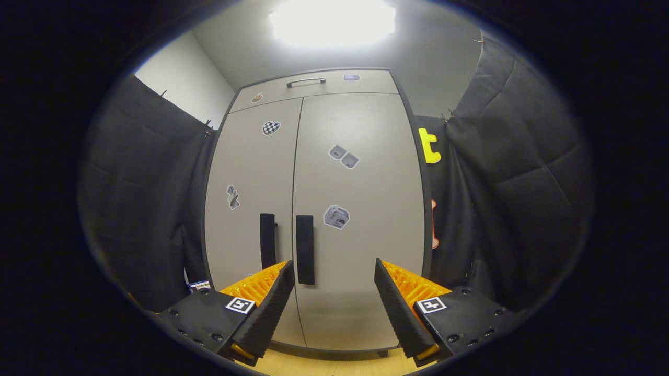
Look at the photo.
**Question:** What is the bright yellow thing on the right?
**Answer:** A yellow shape like a letter t

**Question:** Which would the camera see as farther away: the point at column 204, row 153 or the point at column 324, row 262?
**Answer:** the point at column 204, row 153

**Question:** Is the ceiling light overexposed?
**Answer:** Yes, it's blown out to white.

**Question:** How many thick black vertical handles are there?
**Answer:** There are two thick black vertical handles.

